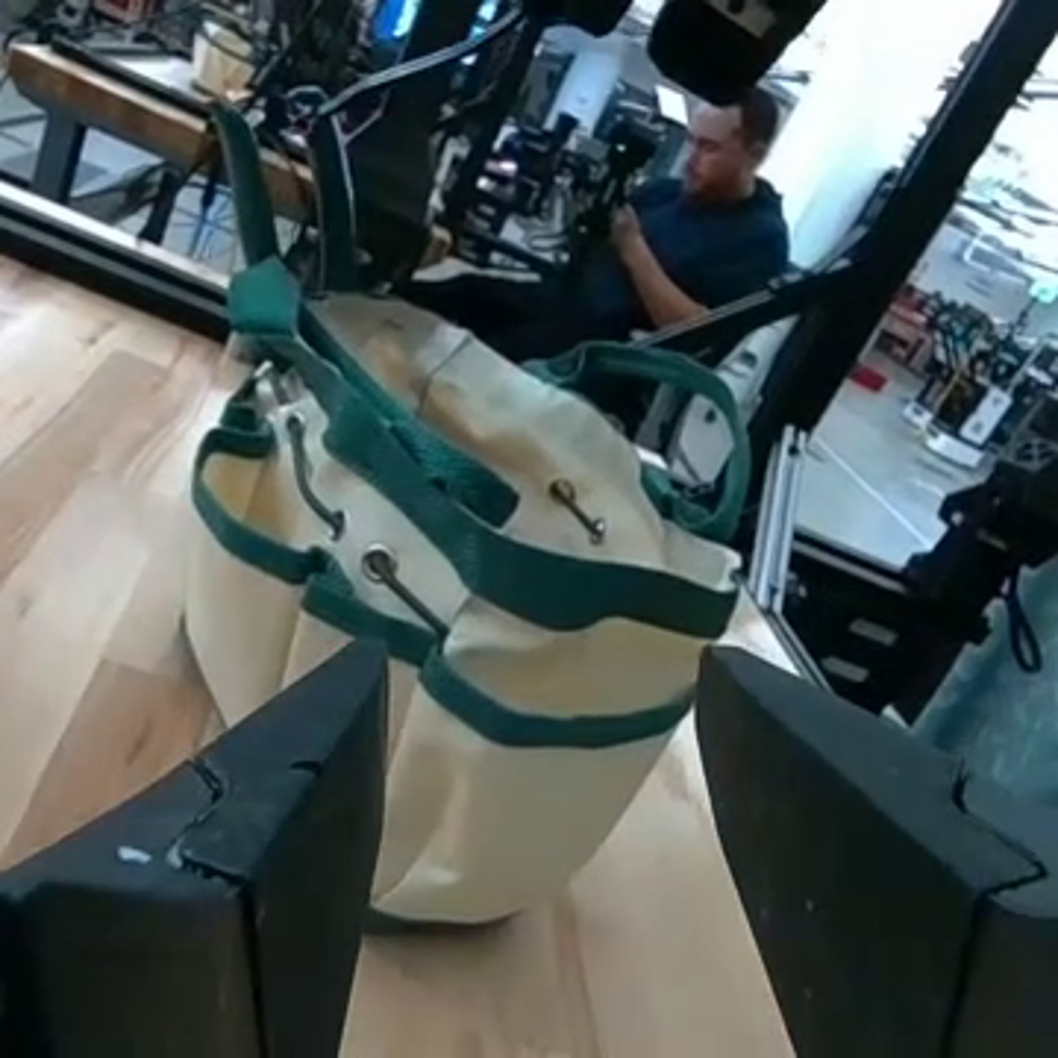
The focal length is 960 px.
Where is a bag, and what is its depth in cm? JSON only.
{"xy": [442, 518], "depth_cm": 24.2}
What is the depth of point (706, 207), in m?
2.007
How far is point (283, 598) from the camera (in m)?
0.276
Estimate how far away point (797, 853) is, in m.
0.080
